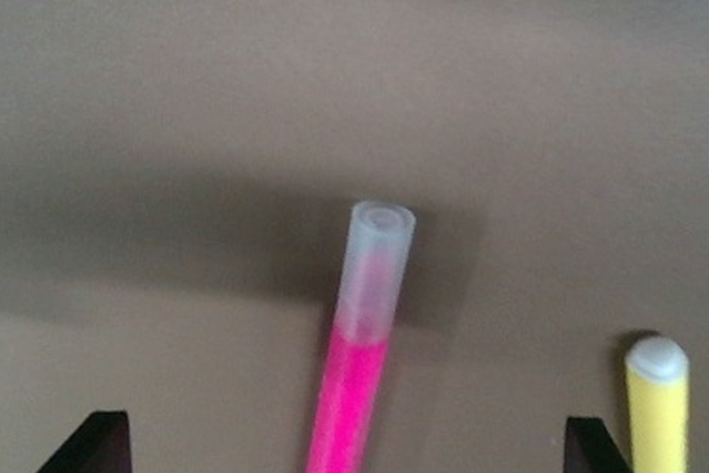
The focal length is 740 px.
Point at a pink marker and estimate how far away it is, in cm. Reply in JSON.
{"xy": [346, 388], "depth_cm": 20.6}
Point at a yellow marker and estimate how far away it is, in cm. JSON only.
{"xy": [660, 420], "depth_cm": 20.9}
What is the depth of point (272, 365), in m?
0.213
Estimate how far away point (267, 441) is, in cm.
22.9
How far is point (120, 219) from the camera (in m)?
0.190
